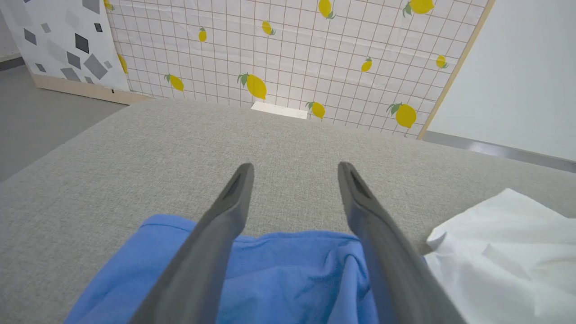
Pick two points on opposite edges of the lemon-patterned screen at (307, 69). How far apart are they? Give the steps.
True size ≈ 126.5 cm
Opposite edges: (128, 69), (458, 69)
Apparent size = 458 − 128 = 330 px
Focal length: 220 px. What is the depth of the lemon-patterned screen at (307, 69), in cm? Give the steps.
Distance = focal length × true size ÷ apparent size = 220 × 126.5 ÷ 330 = 84.3 cm
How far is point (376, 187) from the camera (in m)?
0.253
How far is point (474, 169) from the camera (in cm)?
31.8
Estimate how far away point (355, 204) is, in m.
0.105
